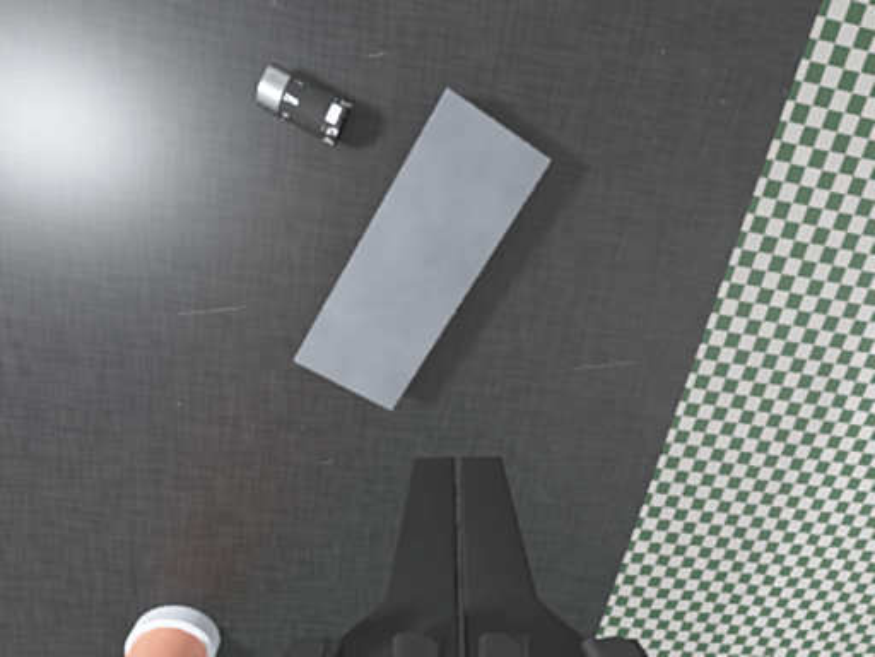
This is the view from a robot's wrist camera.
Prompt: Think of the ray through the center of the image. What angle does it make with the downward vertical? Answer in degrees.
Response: about 19°

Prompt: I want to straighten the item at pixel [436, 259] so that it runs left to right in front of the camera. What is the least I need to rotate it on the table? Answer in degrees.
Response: about 58°

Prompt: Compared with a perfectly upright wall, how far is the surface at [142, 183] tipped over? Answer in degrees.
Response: about 90°

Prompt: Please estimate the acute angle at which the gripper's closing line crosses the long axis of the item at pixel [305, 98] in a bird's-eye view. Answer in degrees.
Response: about 29°

